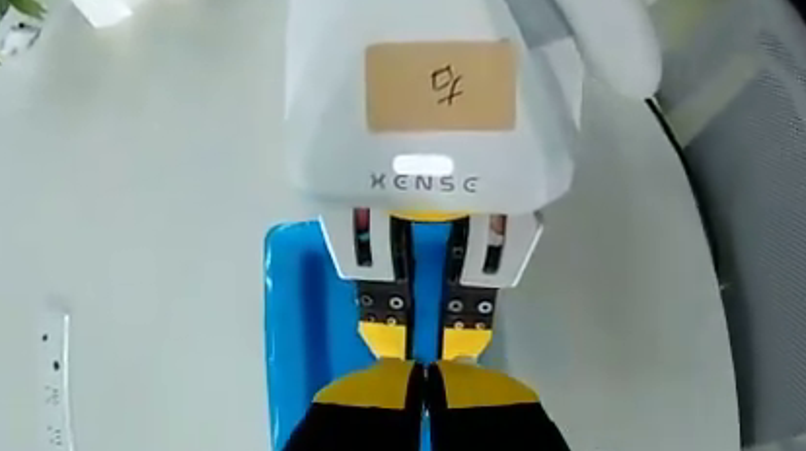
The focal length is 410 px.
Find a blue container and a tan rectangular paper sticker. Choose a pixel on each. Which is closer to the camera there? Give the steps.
Blue container: pixel (318, 345), depth ≈ 25.6 cm
Tan rectangular paper sticker: pixel (425, 86), depth ≈ 6.6 cm
Compare the depths: 6.6 < 25.6
Closer: tan rectangular paper sticker
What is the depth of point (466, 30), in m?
0.064
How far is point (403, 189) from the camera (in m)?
0.071
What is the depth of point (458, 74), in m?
0.065
